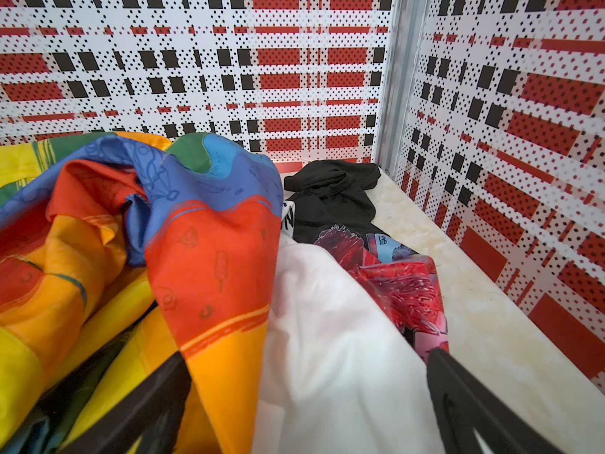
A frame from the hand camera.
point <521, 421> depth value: 6 cm
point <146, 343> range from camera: 14 cm
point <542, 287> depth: 26 cm
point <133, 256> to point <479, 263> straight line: 39 cm
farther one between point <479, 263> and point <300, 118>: point <300, 118>
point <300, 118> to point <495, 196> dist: 33 cm
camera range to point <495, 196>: 30 cm
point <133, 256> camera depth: 15 cm
